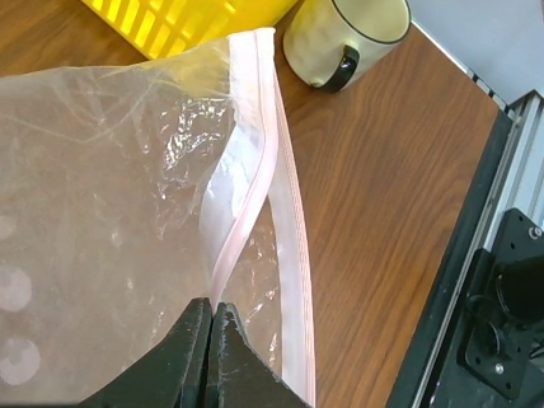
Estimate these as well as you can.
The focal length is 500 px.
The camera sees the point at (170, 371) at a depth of 9.1 cm.
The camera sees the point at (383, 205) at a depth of 48.1 cm.
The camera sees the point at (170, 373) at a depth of 9.0 cm.
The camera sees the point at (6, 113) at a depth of 33.2 cm.
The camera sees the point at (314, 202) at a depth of 44.4 cm.
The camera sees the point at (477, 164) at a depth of 56.9 cm.
